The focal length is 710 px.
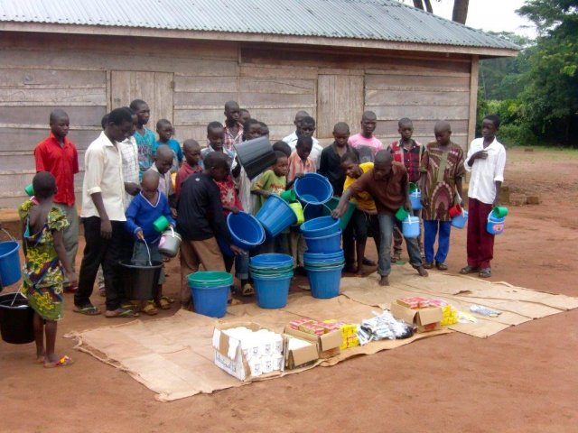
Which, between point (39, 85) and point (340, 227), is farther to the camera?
point (39, 85)

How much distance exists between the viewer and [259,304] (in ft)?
21.9

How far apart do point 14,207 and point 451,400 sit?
23.9 feet

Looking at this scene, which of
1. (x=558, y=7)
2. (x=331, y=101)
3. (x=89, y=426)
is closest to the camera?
(x=89, y=426)

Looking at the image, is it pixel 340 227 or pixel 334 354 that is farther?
pixel 340 227

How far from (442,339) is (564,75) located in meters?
26.0

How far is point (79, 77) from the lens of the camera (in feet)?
32.8

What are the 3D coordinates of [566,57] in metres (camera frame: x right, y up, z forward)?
(11.12, 6.38, 28.55)

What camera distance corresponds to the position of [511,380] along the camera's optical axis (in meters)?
4.90

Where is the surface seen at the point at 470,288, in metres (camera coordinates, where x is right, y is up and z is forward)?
(1.89, -0.75, 7.41)

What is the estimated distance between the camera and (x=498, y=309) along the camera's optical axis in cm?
663

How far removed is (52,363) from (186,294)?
1763 mm

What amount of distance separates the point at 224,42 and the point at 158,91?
1332mm

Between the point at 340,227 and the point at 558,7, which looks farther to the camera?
the point at 558,7

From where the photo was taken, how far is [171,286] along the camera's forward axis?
782cm

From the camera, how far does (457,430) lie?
161 inches

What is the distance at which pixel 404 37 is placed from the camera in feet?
40.1

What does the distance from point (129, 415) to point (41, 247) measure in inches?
56.1

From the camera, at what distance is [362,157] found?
26.7ft

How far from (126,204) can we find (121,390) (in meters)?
2.37

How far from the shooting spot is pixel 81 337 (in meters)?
5.73

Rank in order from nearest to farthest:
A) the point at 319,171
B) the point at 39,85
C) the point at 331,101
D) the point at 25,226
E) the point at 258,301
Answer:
the point at 25,226 < the point at 258,301 < the point at 319,171 < the point at 39,85 < the point at 331,101

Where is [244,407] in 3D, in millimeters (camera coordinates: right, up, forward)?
(-279, -1191, 4445)
